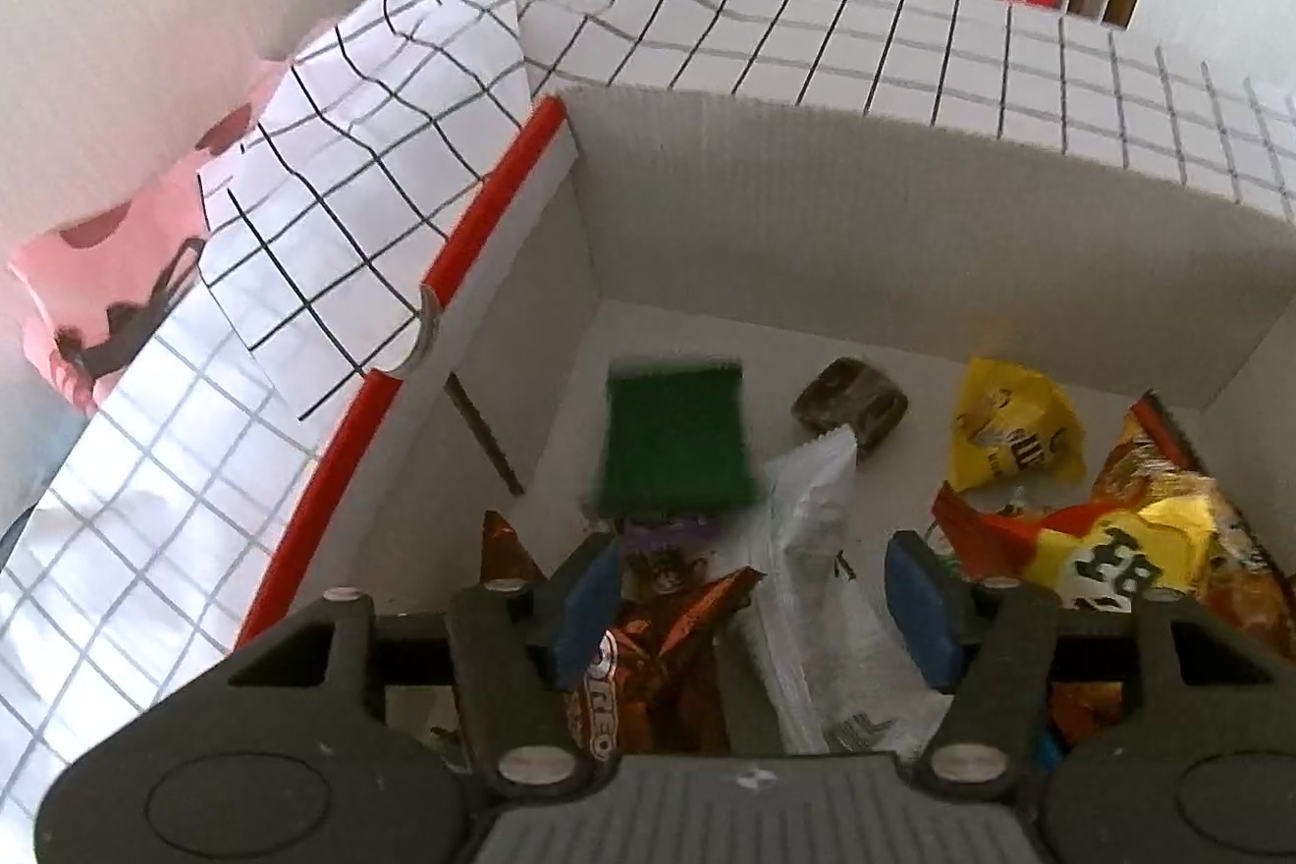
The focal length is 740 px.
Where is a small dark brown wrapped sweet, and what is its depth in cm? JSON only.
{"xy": [851, 397], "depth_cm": 25.5}
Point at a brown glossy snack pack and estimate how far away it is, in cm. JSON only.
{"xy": [655, 642], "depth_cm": 17.7}
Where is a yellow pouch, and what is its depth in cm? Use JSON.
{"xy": [1011, 430], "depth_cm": 24.0}
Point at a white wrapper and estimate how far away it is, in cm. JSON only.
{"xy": [810, 505], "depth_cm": 21.6}
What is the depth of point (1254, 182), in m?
0.359
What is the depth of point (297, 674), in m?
0.075
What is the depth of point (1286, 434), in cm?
20.1
